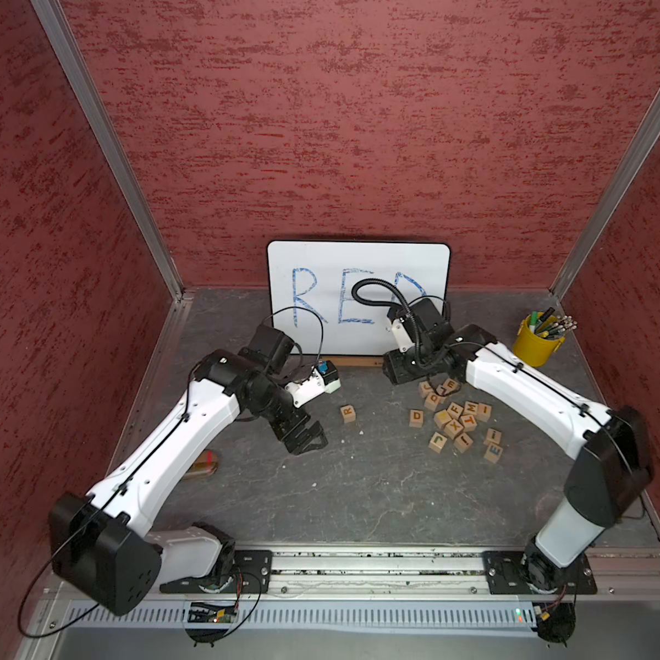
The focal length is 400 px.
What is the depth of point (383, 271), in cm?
92.1
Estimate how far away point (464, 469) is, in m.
0.891
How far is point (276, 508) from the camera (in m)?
0.833
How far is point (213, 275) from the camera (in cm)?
123.8
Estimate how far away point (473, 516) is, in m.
0.824
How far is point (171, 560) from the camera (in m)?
0.523
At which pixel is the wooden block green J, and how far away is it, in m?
(438, 440), 0.901 m
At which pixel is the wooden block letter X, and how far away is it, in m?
(452, 429), 0.915 m
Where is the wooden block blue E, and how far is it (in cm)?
(493, 452), 88.6 cm
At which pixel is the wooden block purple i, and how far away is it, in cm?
(463, 441), 90.1 cm
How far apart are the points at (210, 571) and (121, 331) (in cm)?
62.5
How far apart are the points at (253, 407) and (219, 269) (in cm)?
71.2
